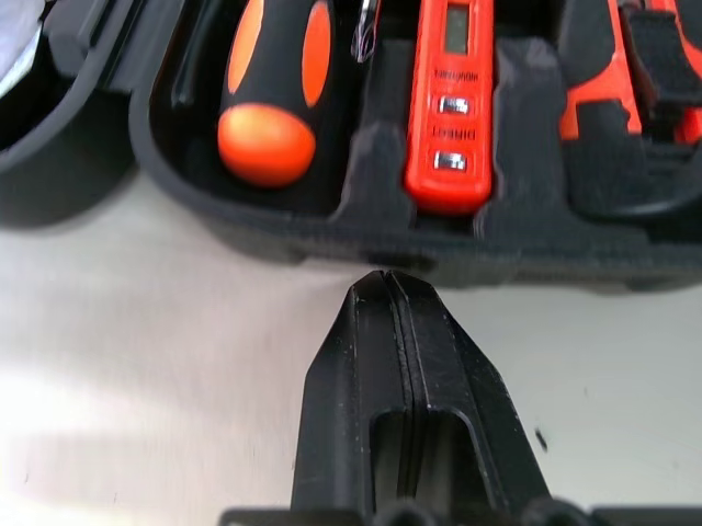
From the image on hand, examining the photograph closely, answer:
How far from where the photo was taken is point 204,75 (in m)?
0.101

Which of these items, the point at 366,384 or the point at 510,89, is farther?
the point at 510,89

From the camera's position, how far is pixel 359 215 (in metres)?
0.080

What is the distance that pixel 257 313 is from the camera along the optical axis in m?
0.103

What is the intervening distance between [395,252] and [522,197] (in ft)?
0.097

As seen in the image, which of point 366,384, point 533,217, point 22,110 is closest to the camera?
point 366,384

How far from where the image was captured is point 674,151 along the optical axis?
0.090 m

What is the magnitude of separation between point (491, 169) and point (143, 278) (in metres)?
0.085

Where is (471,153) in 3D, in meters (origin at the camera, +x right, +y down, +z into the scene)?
(0.024, -0.022, 0.087)

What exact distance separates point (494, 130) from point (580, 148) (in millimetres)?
19

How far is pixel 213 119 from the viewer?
0.101m

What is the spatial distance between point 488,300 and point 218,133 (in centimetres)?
7.1

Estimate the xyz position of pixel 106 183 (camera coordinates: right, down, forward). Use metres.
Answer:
(-0.063, -0.021, 0.112)

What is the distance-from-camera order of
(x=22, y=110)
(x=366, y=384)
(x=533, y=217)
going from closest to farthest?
(x=366, y=384)
(x=533, y=217)
(x=22, y=110)

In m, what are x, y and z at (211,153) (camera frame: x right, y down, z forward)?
(-0.032, -0.025, 0.099)

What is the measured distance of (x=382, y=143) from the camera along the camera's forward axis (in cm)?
8.8

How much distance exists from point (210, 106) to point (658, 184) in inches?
3.87

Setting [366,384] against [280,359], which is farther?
[280,359]

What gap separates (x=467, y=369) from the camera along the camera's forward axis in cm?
6.6

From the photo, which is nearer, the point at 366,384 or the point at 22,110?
the point at 366,384

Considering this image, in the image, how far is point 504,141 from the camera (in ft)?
0.289

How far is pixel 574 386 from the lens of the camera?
9.4 cm

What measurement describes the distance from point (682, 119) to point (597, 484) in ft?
0.260
